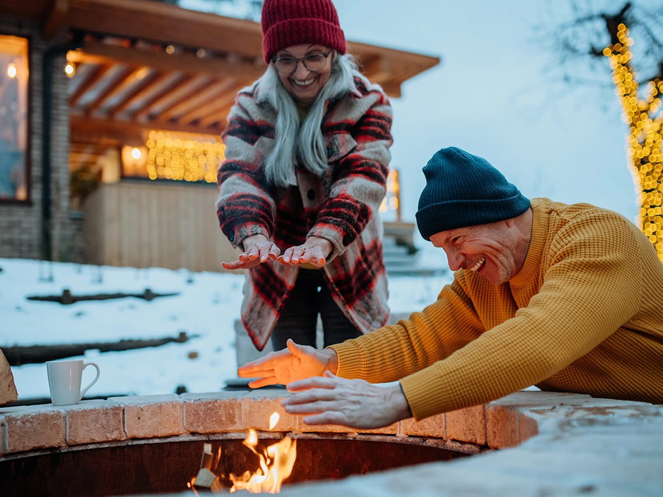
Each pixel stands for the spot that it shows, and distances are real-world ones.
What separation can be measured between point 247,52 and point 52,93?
2.43m

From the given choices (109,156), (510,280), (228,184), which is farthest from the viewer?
(109,156)

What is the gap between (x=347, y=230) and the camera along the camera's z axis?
1853 millimetres

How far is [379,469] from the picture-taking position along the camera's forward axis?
1740mm

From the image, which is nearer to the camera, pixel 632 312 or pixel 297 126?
pixel 632 312

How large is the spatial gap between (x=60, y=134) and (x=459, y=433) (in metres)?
6.93

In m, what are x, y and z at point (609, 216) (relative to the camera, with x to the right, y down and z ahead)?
(0.68, -0.08, 1.45)

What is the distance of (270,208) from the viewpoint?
6.53 ft

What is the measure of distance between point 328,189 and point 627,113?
6.88 m

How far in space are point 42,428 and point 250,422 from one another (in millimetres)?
586

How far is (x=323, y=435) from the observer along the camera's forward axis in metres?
1.81

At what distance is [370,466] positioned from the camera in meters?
1.75

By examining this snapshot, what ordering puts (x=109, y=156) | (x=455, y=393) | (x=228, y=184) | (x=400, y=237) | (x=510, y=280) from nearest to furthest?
1. (x=455, y=393)
2. (x=510, y=280)
3. (x=228, y=184)
4. (x=400, y=237)
5. (x=109, y=156)

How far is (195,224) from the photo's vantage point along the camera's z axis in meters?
7.86

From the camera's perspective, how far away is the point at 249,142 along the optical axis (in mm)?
2126

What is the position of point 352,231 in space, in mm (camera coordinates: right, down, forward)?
(66, -53, 1871)

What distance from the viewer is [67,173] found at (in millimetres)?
7183

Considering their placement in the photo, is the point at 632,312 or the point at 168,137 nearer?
the point at 632,312

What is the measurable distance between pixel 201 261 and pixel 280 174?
20.0 feet

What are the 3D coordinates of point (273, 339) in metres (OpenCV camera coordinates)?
(-0.22, 0.34, 2.17)

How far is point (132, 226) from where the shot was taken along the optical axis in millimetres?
7424

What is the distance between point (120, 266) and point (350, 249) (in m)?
5.94

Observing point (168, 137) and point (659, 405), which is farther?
point (168, 137)
